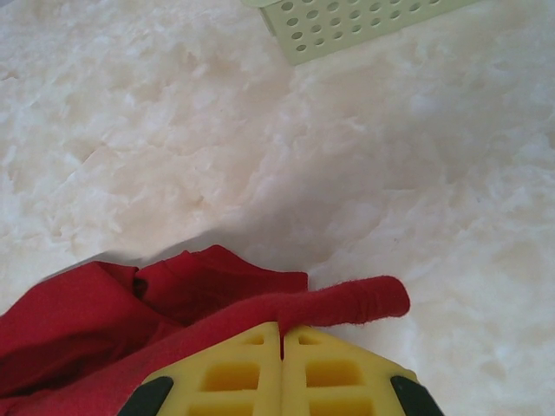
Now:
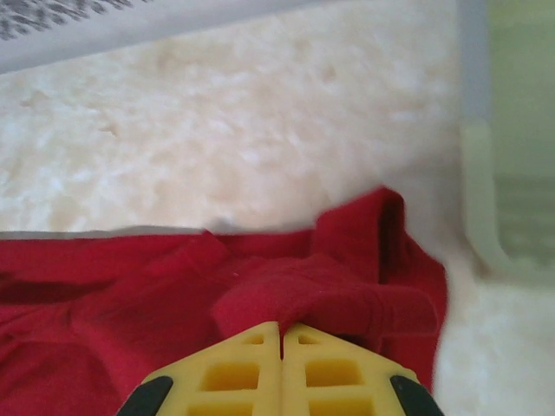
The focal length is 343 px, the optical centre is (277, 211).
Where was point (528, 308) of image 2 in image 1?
[322, 67]
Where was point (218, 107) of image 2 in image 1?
[96, 27]
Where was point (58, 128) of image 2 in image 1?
out of view
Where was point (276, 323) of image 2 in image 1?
on the gripper
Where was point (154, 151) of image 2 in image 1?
[56, 76]
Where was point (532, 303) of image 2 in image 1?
[323, 64]
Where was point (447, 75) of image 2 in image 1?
out of view
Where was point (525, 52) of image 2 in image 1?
out of view
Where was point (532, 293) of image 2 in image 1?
[323, 58]
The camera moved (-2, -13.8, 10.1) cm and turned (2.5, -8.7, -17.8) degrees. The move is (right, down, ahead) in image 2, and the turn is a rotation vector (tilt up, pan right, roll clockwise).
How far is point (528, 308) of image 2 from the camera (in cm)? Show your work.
Same point in image 1: (322, 67)
Lens distortion: small
Corrected for the turn = (322, 67) rotated by (-2.5, 8.7, 17.8) degrees = (416, 108)
Shift in y = 108 - 308 = -200 px
Pixels from centre = 108 - 211 = -103 px
Depth = (focal length × move down - pixels from centre × move ahead) / shift = (343 × (-13.8) - (-103) × 10.1) / (-200) = (-4733.4 - (-1040.3)) / (-200) = -3693.1 / (-200) = 18.5 cm
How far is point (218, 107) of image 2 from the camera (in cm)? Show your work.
Same point in image 1: (96, 27)
Lens distortion: small
Corrected for the turn = (96, 27) rotated by (-2.5, 8.7, 17.8) degrees = (217, 19)
Shift in y = 19 - 107 = -88 px
Pixels from centre = 19 - 211 = -192 px
Depth = (focal length × move down - pixels from centre × move ahead) / shift = (343 × (-13.8) - (-192) × 10.1) / (-88) = (-4733.4 - (-1939.2)) / (-88) = -2794.2 / (-88) = 31.8 cm
